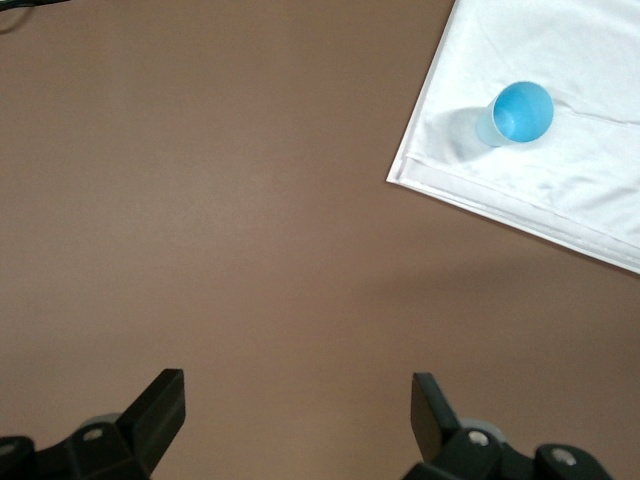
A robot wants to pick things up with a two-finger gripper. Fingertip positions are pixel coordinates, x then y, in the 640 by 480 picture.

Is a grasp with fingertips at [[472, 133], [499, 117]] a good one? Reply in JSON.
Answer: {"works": true}

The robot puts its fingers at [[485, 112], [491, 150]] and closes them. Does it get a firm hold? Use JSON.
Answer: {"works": false, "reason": "finger_hits_object"}

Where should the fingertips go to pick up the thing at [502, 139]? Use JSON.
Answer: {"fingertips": [[472, 143], [504, 120]]}

